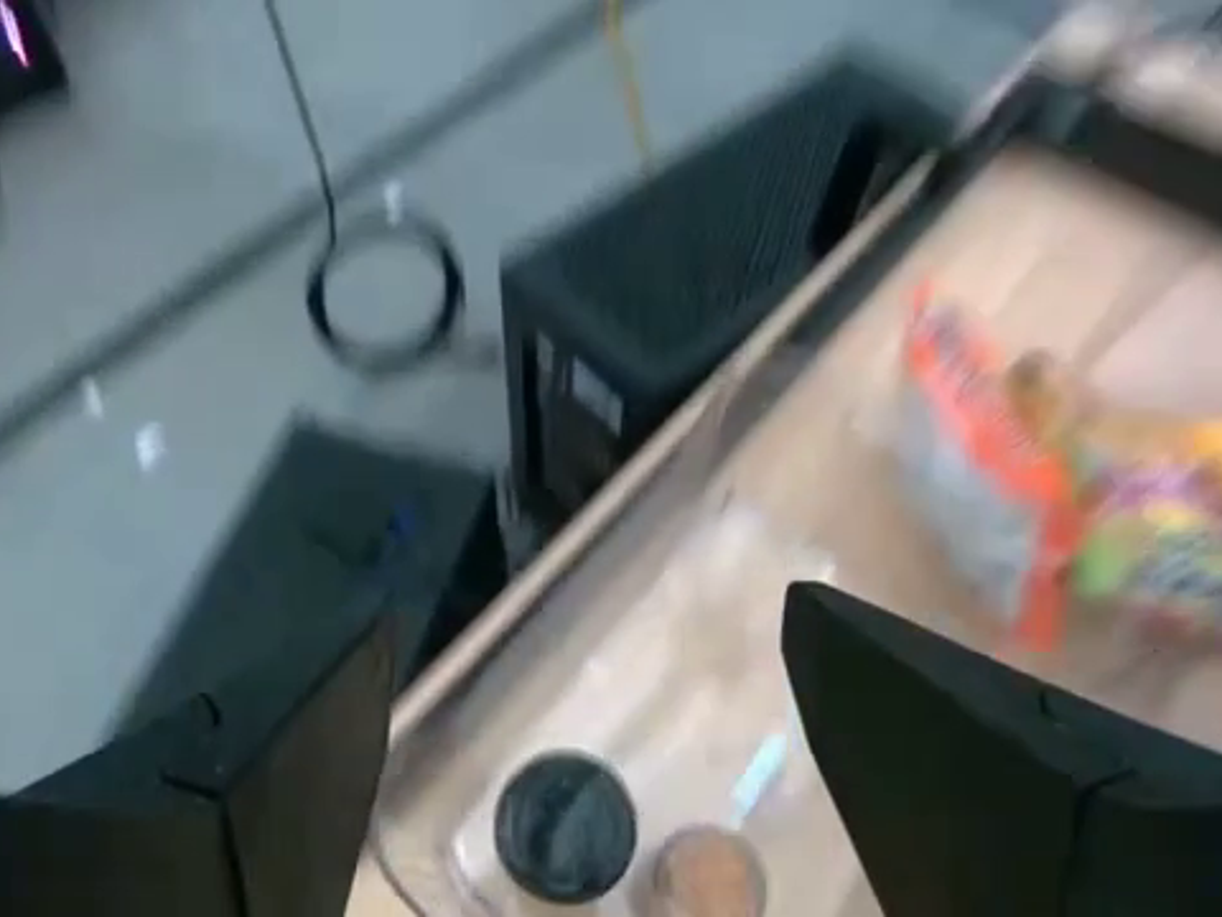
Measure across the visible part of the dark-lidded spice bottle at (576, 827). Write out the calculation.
True size ≈ 4.3 cm
Endpoints: (495, 827), (635, 827)
Apparent size = 635 - 495 = 140 px
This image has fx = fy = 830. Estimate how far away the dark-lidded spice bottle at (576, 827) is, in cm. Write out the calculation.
Distance from the camera = focal length * true size / apparent size = 830 * 4.3 / 140 = 25.5 cm
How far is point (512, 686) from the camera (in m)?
0.380
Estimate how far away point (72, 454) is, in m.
1.462
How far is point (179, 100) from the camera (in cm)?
197.3
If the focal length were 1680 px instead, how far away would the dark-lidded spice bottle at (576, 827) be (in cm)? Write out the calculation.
Distance from the camera = focal length * true size / apparent size = 1680 * 4.3 / 140 = 51.6 cm
